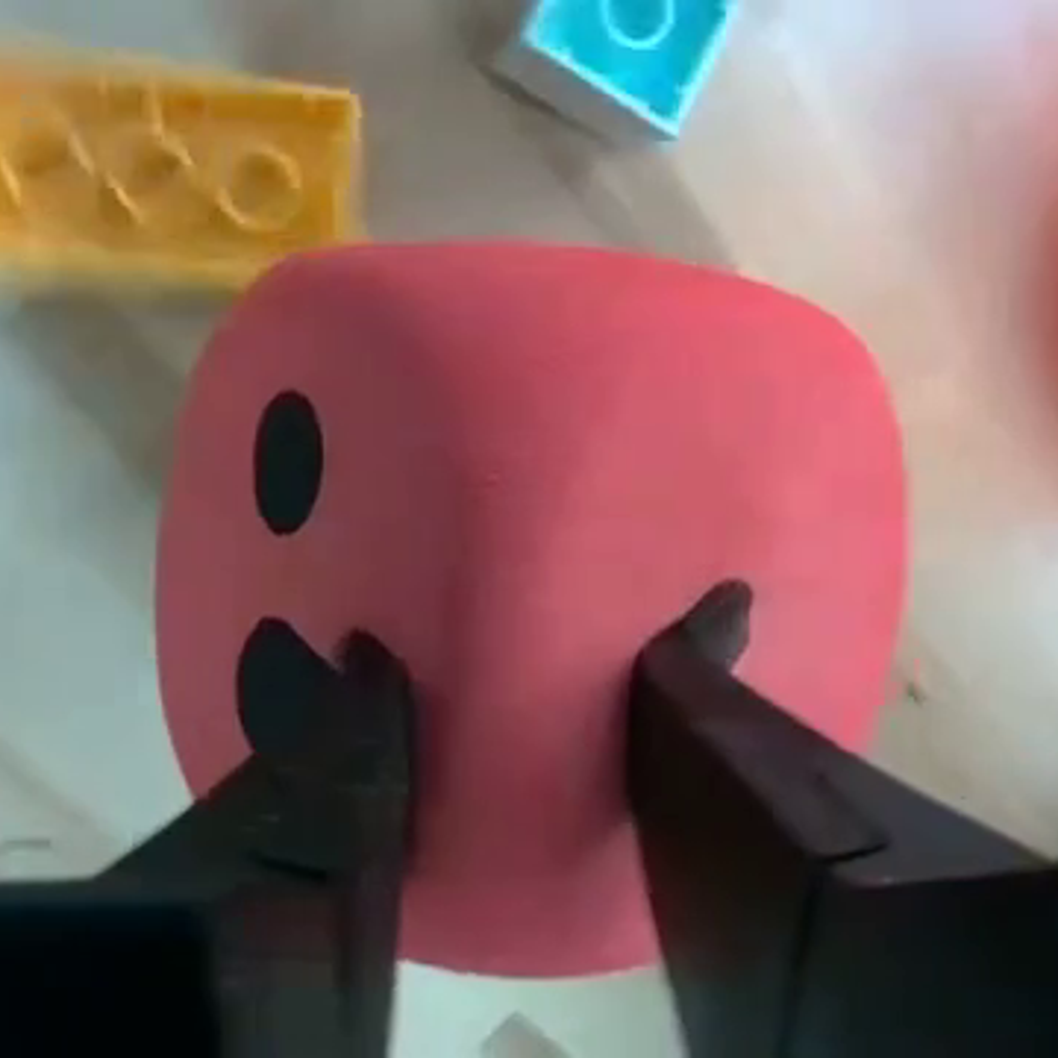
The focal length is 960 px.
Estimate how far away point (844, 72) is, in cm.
20.0
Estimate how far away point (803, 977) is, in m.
0.063
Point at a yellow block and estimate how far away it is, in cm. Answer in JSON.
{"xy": [133, 171], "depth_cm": 15.3}
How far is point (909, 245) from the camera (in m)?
0.210
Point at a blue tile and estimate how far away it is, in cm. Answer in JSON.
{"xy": [636, 45], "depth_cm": 16.3}
